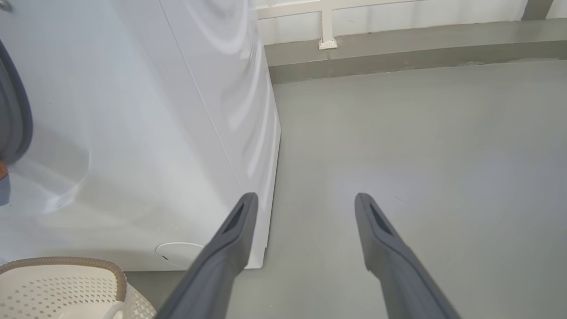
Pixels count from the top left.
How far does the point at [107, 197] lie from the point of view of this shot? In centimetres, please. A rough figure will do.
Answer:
30
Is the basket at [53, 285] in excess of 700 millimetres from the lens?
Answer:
no
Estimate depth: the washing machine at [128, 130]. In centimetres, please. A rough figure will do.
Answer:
22
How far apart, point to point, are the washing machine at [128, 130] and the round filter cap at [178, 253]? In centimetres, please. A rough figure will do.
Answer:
25
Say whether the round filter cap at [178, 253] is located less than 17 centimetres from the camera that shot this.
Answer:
no
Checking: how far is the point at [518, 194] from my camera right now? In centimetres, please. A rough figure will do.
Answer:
44
